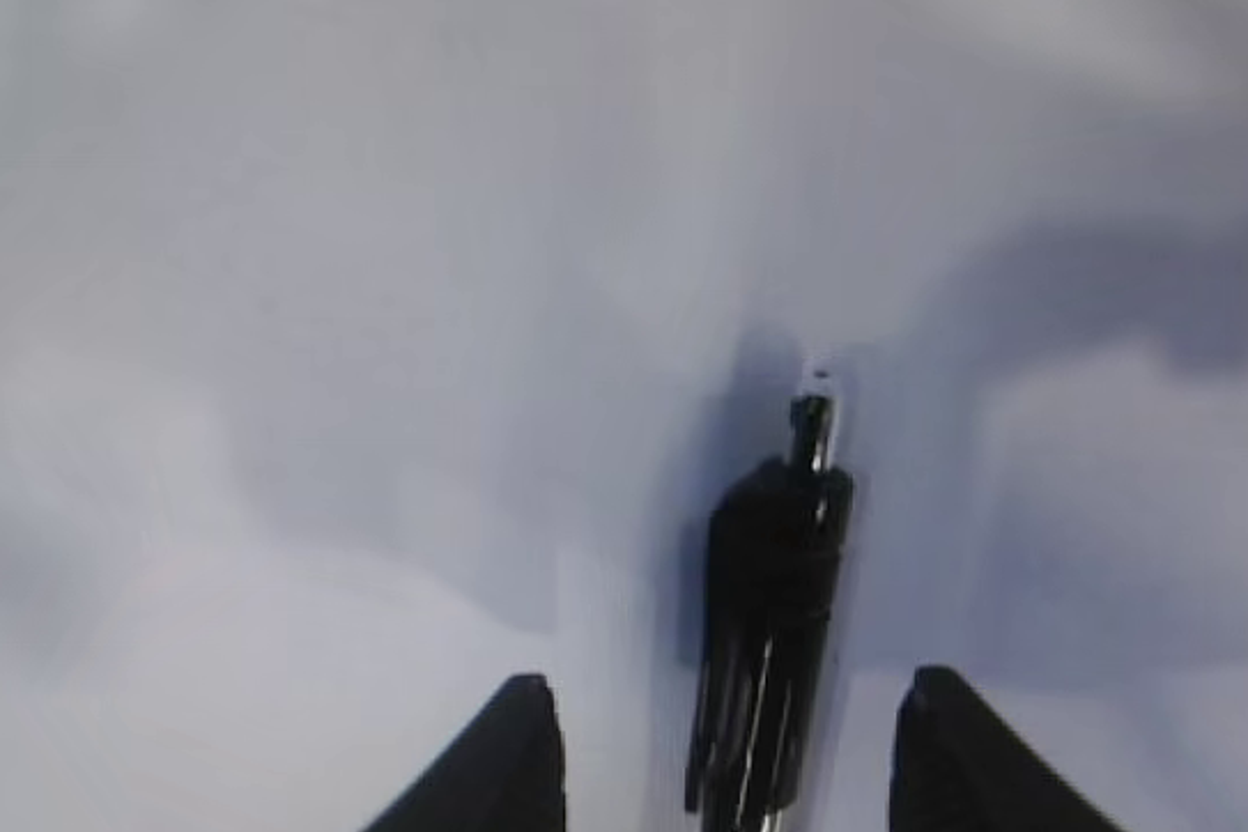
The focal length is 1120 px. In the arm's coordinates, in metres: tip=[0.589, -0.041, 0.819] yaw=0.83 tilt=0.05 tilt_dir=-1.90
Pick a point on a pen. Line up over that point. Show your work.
Pen: pixel (777, 532)
Going straight down, the gripper lands at: (725, 638)
Error right in the picture ≈ 0.006 m
Error up in the picture ≈ 0.013 m
Picture right, in the arm's axes = (cos(yaw), sin(yaw)) = (cos(0.83), sin(0.83)) = (0.675, 0.738)
Picture up, in the arm's axes = (-sin(yaw), cos(yaw)) = (-0.738, 0.675)
Move = error right · picture right + error up · picture up = 0.006 · (0.675, 0.738) + 0.013 · (-0.738, 0.675) = (-0.006, 0.013) m
Target = tip + move = (0.589, -0.041) + (-0.006, 0.013) = (0.583, -0.028) m
Length of the move = √((-0.006)² + 0.013²) = 0.014 m
Lined up before the move (within 0.02 m)? 0.014 < 0.02, so yes
